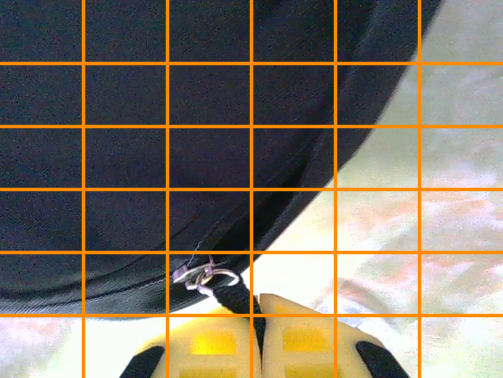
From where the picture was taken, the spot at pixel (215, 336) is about 0.071 meters away.
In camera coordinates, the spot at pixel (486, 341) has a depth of 0.157 meters.
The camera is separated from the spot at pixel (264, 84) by 0.166 meters.
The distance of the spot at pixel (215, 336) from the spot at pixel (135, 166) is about 0.128 meters.
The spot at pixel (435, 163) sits 0.157 meters from the camera.
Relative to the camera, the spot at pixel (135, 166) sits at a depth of 0.175 meters.
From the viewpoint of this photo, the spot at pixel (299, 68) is 0.163 meters away.
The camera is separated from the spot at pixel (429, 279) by 0.162 meters.
